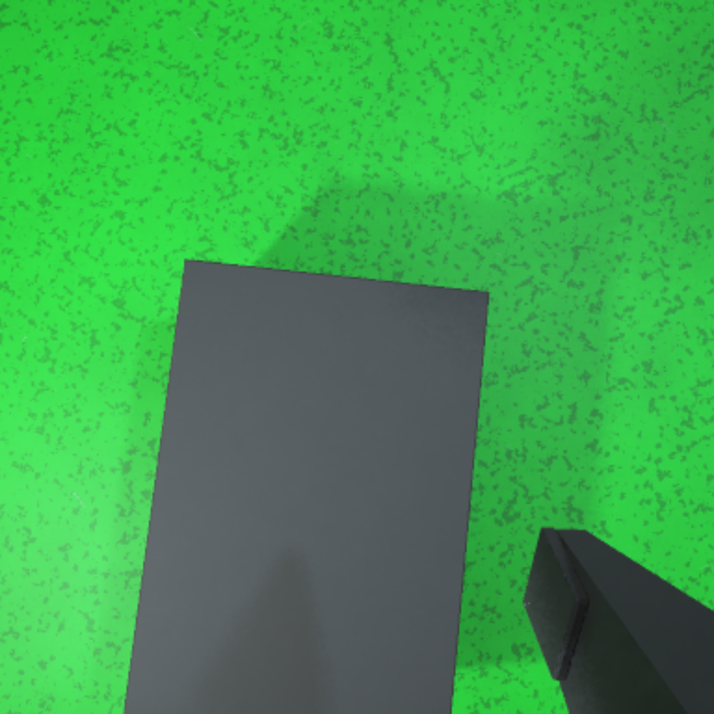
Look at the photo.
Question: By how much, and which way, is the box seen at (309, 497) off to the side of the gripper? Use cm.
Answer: 1.3 cm right

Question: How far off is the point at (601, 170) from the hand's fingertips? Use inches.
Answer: Approx. 10.8 in

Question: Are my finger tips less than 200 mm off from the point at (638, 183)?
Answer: No

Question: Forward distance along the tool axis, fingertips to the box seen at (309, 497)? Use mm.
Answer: Approx. 89 mm

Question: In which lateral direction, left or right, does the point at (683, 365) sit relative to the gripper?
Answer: Right

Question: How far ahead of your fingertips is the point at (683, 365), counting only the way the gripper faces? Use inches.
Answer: Approx. 7.1 in

